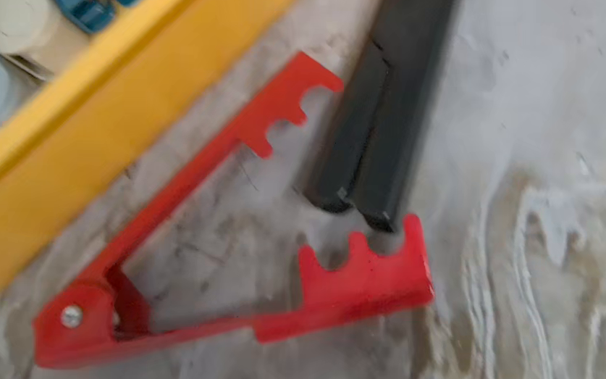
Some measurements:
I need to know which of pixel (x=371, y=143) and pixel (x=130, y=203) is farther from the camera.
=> Pixel (x=130, y=203).
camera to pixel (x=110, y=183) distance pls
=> Roughly 0.235 metres.
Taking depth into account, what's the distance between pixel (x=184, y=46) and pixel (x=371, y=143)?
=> Roughly 0.077 metres.
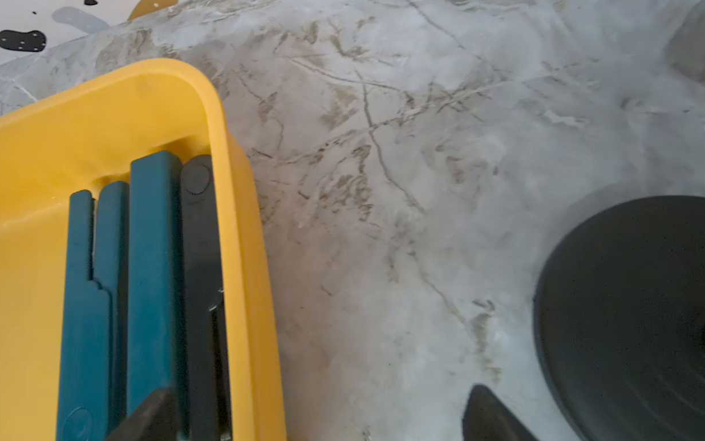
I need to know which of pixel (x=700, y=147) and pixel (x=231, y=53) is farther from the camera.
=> Pixel (x=231, y=53).
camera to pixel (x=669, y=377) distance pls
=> Roughly 0.156 metres.
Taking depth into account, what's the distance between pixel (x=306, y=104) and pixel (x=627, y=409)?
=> Roughly 0.210 metres.
